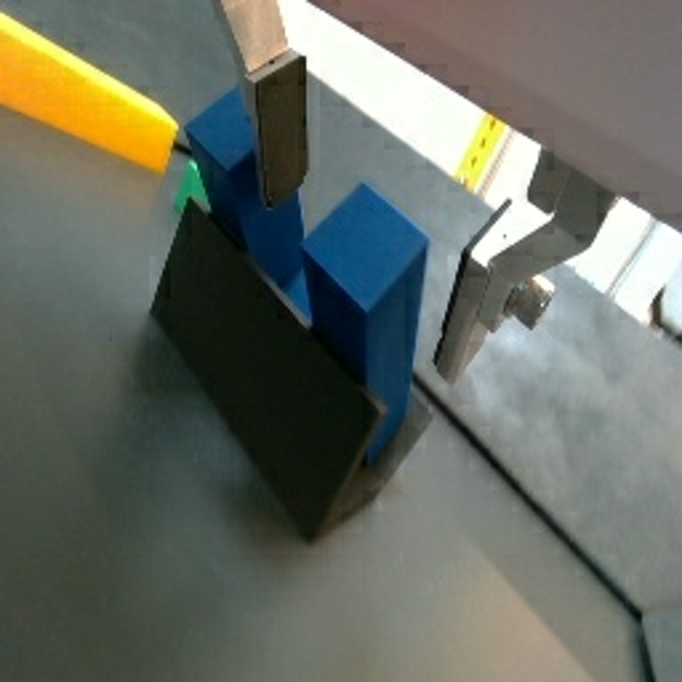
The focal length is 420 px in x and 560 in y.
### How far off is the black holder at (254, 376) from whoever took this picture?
Roughly 6.7 inches.

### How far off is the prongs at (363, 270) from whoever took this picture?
Roughly 5.1 inches.

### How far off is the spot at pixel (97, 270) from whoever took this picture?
Roughly 8.0 inches.

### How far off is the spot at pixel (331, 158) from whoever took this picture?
Roughly 20.1 inches.

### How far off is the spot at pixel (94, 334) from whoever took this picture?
Roughly 6.6 inches.

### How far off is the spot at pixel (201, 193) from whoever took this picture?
Roughly 12.8 inches.

